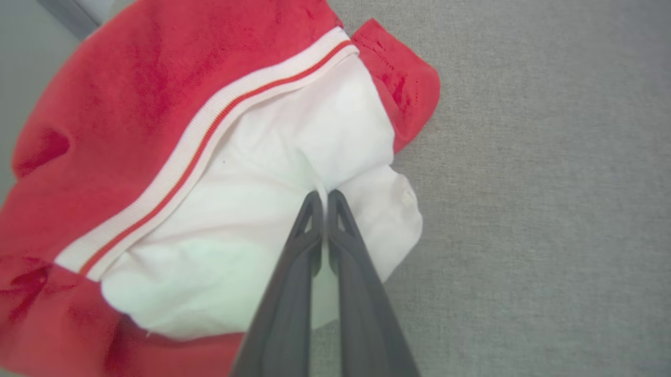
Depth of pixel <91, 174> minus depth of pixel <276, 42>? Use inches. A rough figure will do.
-1 inch
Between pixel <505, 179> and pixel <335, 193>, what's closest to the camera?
pixel <335, 193>
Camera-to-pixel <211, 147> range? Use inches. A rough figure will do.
5 inches
